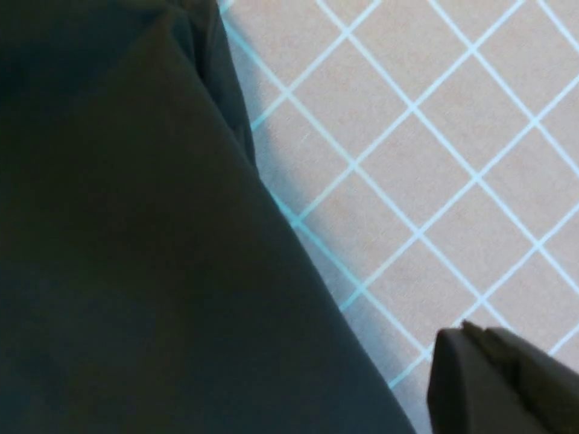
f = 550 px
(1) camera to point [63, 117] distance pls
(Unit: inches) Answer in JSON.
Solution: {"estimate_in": 9.9}
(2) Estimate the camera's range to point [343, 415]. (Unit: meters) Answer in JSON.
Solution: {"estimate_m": 0.256}
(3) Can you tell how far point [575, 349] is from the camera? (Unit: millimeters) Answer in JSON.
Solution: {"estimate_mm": 291}
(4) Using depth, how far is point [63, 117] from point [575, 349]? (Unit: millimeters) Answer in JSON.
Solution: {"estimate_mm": 282}
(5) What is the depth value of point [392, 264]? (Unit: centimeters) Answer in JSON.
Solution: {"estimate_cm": 27.7}
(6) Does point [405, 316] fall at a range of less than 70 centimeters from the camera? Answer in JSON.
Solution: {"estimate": true}
